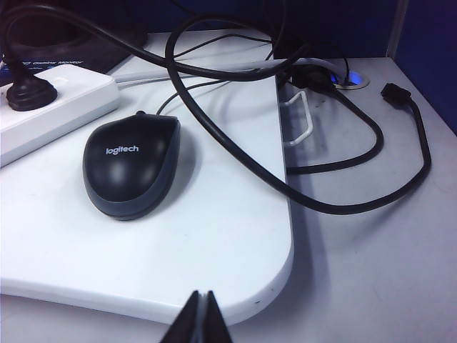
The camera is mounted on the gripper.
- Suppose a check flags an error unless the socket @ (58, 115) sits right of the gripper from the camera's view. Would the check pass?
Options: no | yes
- no
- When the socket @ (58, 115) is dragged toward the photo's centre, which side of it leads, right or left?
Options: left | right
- right
